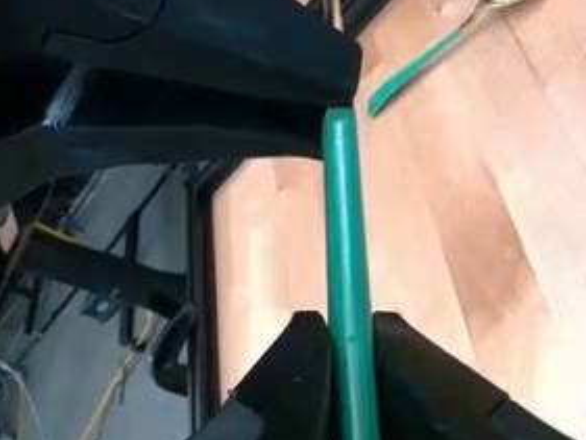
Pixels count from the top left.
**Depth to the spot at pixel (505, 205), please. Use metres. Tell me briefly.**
The estimated depth of the spot at pixel (505, 205) from the camera is 0.380 m.

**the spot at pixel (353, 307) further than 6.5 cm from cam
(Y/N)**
Y.

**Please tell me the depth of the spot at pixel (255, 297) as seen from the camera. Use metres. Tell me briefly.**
The spot at pixel (255, 297) appears at a camera distance of 0.562 m.

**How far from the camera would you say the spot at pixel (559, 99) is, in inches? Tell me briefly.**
The spot at pixel (559, 99) is at a depth of 14.7 in.

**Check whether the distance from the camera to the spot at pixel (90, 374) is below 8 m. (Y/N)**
Y.

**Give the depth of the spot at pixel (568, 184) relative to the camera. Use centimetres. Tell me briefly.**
The spot at pixel (568, 184) is at a depth of 35.1 cm.

